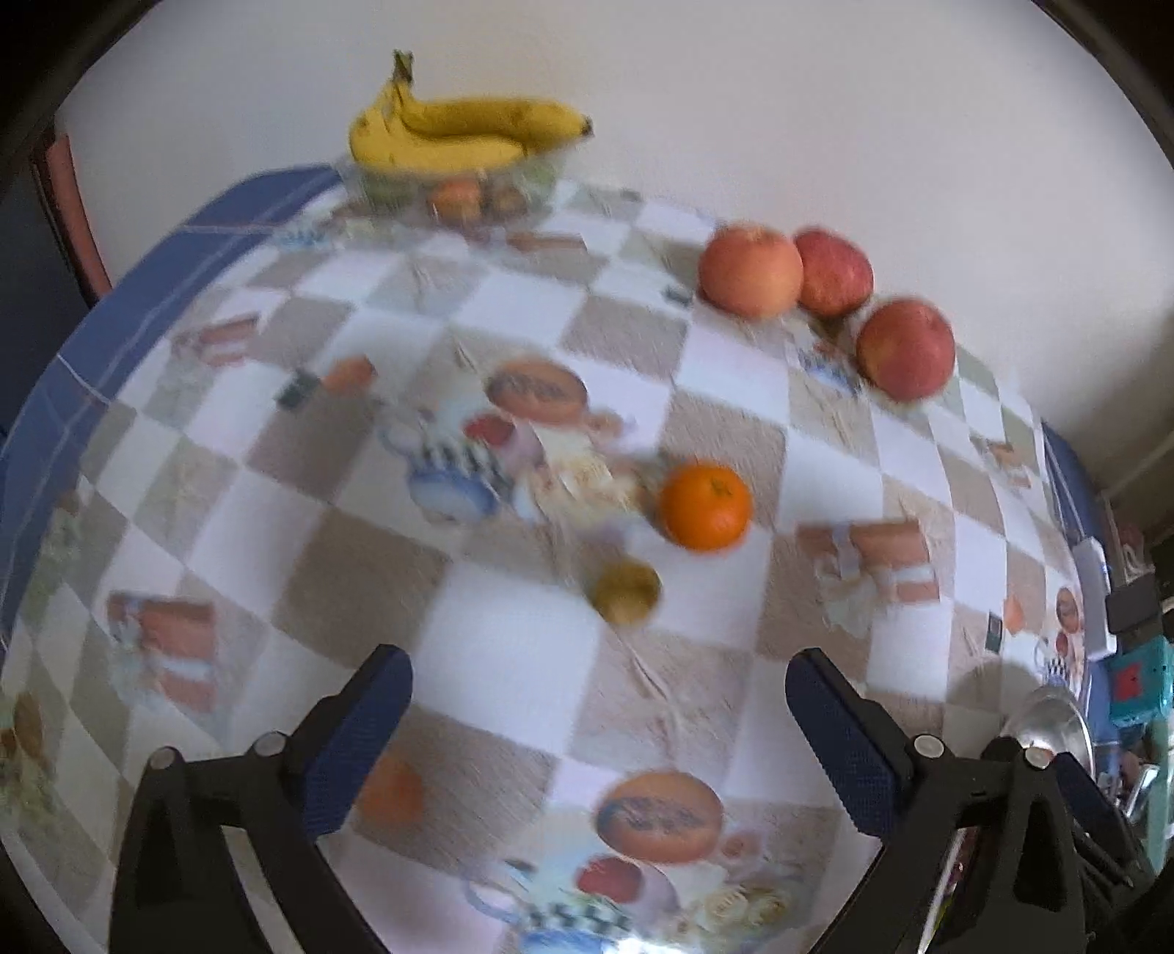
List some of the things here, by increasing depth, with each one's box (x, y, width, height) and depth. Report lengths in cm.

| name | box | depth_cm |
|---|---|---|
| red apple | [575, 856, 68, 48] | 13.1 |
| red apple | [856, 298, 99, 103] | 23.5 |
| red apple | [699, 223, 104, 97] | 23.9 |
| red apple | [794, 227, 80, 92] | 26.3 |
| clear plastic container | [336, 139, 246, 88] | 27.1 |

